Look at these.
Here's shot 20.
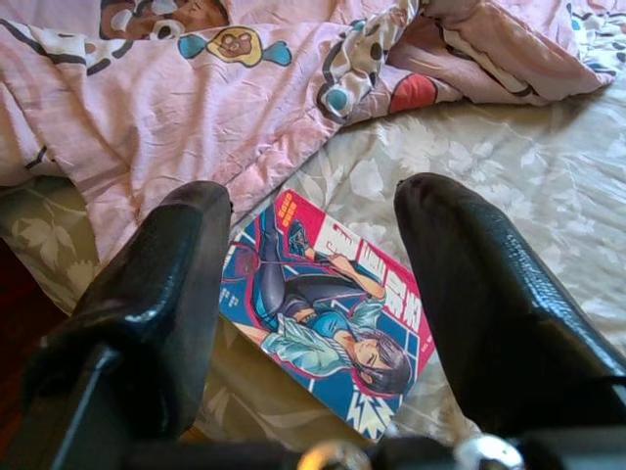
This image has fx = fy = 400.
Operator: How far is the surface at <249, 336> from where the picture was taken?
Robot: 321 millimetres.
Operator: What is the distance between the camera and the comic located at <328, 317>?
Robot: 339 millimetres.
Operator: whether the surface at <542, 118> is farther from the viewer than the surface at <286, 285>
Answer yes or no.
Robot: Yes.
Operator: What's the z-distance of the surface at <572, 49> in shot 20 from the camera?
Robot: 567 millimetres.
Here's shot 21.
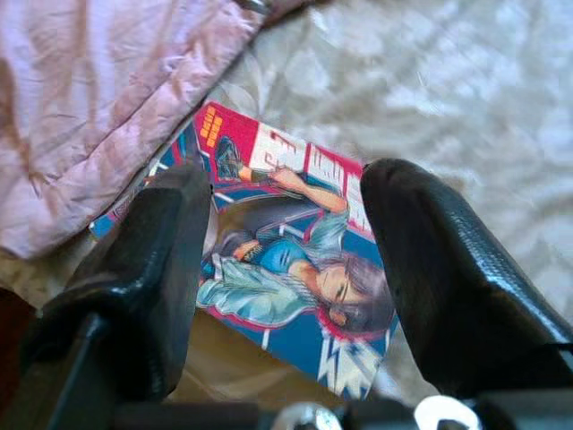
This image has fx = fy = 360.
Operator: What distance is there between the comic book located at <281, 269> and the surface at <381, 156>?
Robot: 119 millimetres.
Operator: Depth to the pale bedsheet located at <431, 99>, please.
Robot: 301 millimetres.
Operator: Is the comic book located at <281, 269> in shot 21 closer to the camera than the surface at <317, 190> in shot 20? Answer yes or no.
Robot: Yes.
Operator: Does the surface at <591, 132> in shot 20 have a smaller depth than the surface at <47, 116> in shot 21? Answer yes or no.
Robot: No.
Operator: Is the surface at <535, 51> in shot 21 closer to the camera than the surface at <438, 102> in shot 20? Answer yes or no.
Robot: Yes.
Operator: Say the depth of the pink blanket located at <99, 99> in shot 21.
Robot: 290 millimetres.
